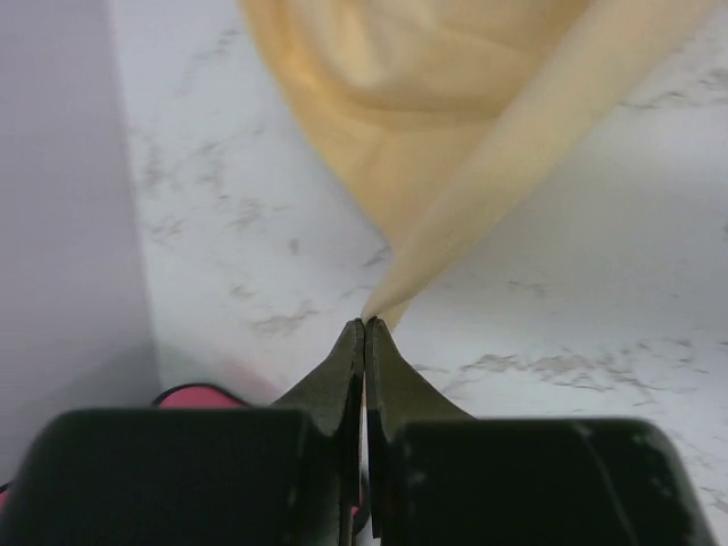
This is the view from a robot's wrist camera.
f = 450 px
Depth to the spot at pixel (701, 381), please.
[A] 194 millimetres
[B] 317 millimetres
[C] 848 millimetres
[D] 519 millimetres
[A] 194 millimetres
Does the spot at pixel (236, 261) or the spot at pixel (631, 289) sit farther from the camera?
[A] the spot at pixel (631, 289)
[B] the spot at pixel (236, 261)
[B] the spot at pixel (236, 261)
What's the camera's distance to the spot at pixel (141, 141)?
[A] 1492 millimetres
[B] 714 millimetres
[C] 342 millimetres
[C] 342 millimetres
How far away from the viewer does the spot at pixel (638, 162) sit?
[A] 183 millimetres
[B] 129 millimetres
[A] 183 millimetres
